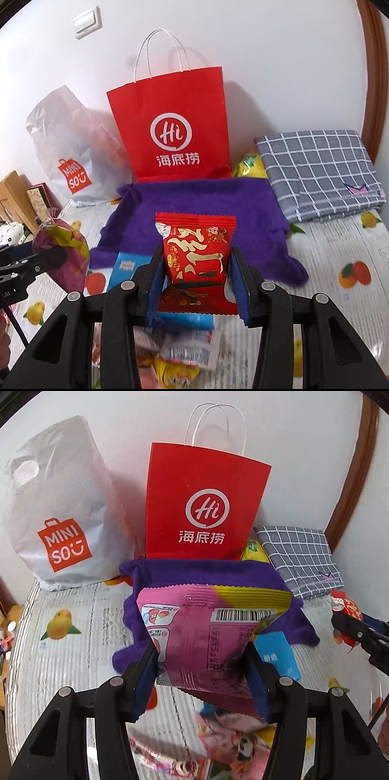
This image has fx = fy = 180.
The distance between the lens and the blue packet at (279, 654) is 22.8 cm.
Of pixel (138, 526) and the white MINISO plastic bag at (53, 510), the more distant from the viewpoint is pixel (138, 526).
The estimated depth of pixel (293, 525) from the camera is 55.0 cm.
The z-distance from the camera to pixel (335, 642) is 33.4 cm.
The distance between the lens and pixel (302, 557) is 49.1 cm.
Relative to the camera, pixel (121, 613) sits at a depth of 30.7 cm.
